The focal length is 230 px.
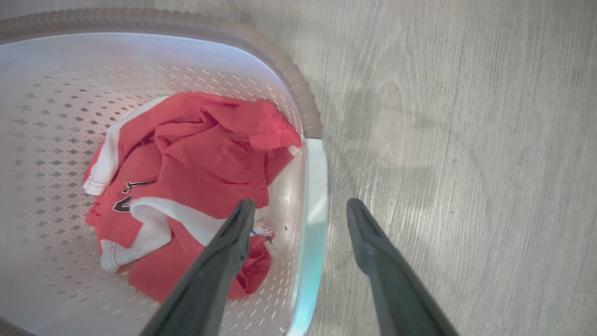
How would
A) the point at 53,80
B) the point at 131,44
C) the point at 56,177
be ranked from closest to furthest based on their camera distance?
1. the point at 131,44
2. the point at 53,80
3. the point at 56,177

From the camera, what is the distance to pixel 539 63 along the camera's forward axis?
24.0cm

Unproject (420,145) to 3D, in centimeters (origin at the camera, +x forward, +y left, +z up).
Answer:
(26.0, -14.1, 2.4)

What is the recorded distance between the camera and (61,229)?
0.234 meters

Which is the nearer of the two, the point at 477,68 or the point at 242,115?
the point at 242,115

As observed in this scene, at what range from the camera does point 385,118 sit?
0.862ft

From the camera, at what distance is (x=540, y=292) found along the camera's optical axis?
0.836 feet

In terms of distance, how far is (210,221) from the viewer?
0.196 m

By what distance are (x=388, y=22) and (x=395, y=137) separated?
0.431ft

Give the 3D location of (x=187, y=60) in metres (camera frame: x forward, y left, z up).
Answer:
(0.167, 0.080, 0.078)

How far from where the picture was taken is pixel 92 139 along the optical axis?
249mm

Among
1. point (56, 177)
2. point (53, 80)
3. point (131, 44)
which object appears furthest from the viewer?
point (56, 177)

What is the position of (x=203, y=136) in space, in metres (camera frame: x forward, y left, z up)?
(0.215, 0.088, 0.028)

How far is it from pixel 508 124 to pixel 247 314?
333 millimetres

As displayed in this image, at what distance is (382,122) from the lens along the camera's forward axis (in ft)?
0.864

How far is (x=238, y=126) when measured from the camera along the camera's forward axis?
212mm

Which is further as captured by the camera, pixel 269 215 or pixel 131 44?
pixel 269 215

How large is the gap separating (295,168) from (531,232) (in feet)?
0.923

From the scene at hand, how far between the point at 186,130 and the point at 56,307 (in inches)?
7.30

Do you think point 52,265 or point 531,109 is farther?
point 531,109

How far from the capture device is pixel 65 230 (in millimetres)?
237

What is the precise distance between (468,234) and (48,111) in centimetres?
45.5

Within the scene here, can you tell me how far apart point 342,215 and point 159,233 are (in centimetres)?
19.8
